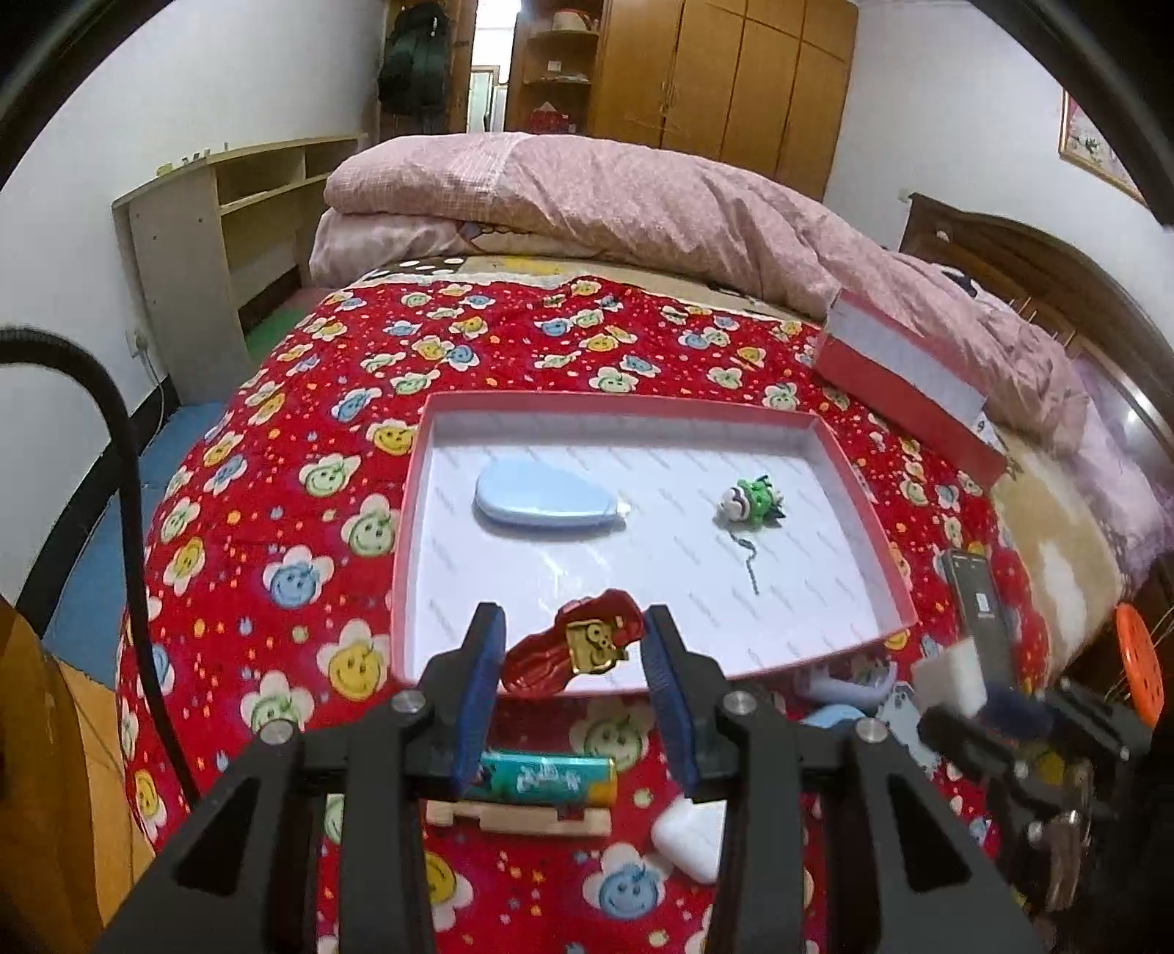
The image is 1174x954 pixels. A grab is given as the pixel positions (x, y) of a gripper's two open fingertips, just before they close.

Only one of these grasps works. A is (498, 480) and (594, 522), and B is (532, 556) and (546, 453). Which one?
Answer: B

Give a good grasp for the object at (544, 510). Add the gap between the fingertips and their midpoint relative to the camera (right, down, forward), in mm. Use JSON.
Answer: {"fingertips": [[539, 547], [550, 461]], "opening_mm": 60, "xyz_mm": [-13, 0, 252]}

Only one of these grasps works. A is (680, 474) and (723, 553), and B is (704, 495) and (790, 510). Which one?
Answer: B

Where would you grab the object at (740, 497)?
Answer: [[733, 473], [764, 536]]

